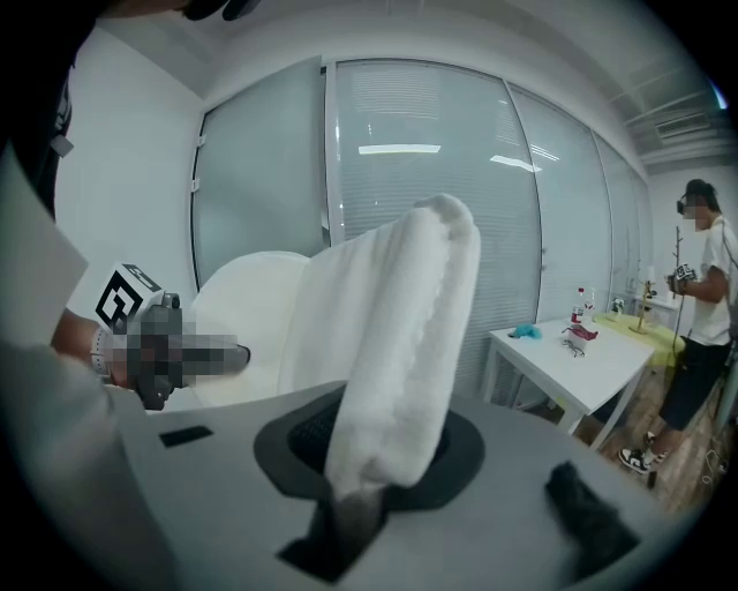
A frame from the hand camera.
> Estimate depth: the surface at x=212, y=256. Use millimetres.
Approximately 773mm.
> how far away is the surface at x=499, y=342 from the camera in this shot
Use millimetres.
Maybe 724mm.
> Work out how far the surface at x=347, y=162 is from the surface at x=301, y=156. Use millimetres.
Approximately 220mm.
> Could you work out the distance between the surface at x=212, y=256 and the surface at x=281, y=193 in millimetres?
Roughly 558mm in a straight line.
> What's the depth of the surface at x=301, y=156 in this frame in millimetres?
I'd estimate 629mm.
